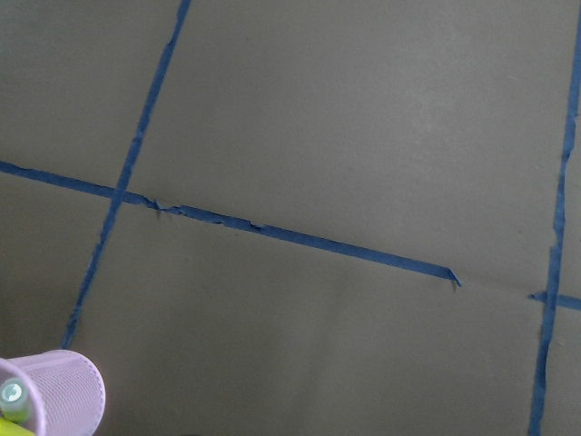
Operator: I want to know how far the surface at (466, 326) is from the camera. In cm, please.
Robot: about 35.9cm
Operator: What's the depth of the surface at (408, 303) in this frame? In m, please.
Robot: about 0.364m
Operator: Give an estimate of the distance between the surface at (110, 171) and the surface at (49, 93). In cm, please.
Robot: about 10.7cm
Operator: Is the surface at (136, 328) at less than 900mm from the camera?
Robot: yes
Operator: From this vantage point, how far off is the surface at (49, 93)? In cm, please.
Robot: about 41.4cm
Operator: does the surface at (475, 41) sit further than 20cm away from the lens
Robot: yes
